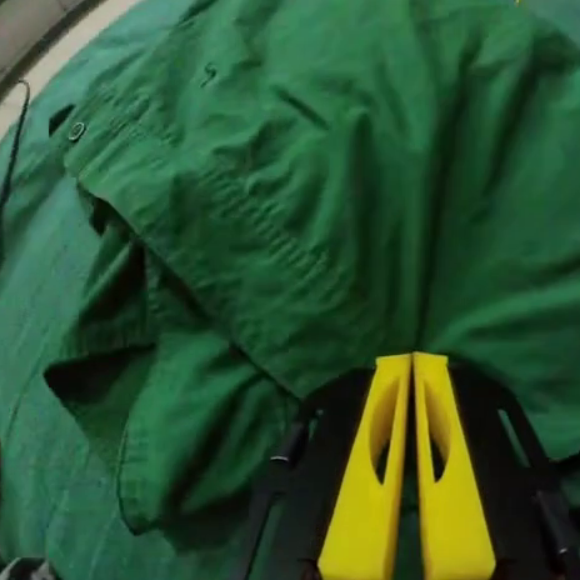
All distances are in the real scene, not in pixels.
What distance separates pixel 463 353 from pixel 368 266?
66 millimetres

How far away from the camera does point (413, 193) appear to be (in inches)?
7.07

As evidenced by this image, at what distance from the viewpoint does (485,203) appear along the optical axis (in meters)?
0.179

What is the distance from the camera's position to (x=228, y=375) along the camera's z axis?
0.174 m

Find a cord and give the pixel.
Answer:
[1,198]

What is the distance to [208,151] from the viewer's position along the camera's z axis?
217mm

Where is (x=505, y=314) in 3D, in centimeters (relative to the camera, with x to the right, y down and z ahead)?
(11.0, 0.9, 15.8)

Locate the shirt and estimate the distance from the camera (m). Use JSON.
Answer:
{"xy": [396, 170], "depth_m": 0.184}

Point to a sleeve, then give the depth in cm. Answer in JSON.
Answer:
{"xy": [148, 394], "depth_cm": 18.5}

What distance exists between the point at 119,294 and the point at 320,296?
128 millimetres

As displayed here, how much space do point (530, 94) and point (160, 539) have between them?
15.54 inches

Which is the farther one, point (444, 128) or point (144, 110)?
point (144, 110)

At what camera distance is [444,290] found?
0.169 m

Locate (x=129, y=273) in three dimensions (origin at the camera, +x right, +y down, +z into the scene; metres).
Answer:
(-0.100, -0.013, 0.217)

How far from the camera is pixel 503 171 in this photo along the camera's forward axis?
0.183 meters

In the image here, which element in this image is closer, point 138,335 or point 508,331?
point 508,331

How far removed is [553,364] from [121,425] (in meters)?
0.262

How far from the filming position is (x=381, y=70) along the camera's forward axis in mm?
209

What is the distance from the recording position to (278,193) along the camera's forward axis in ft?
0.640
